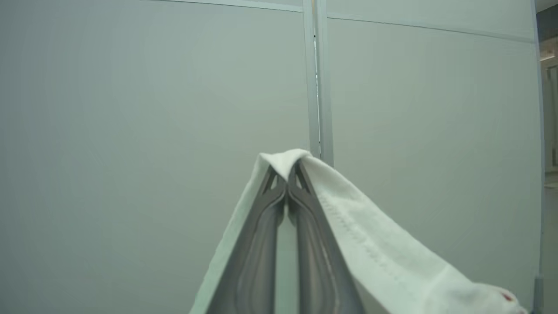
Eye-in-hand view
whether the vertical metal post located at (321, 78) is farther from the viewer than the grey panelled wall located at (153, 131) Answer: yes
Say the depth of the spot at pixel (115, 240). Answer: 16.4 inches
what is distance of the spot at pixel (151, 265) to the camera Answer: 17.3 inches
